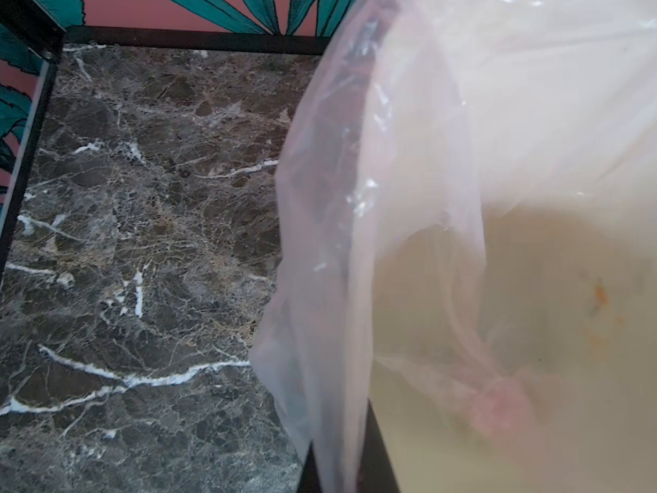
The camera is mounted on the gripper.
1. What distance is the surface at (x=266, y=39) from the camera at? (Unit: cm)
40.6
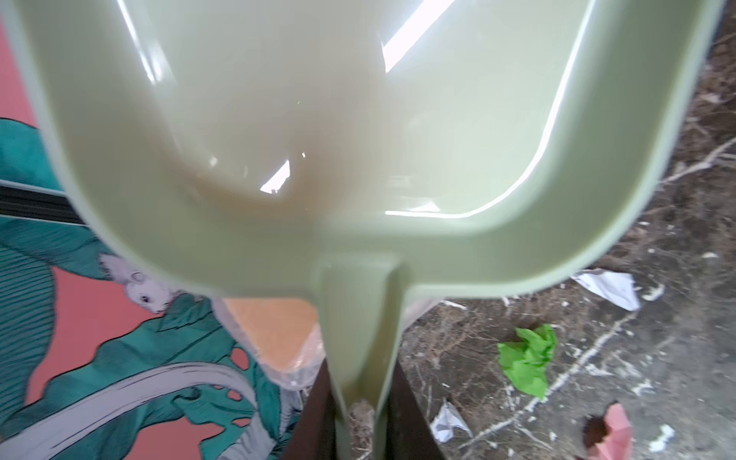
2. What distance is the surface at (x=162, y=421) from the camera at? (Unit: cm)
38.9
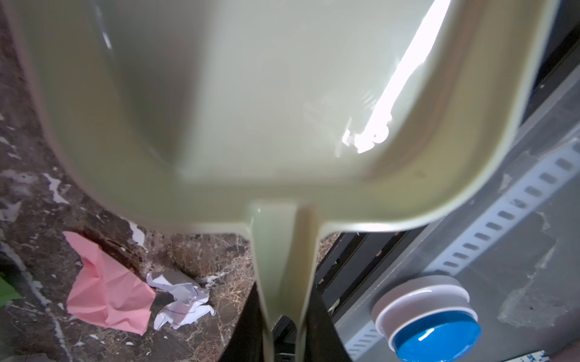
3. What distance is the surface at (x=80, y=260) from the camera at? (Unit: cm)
14.5
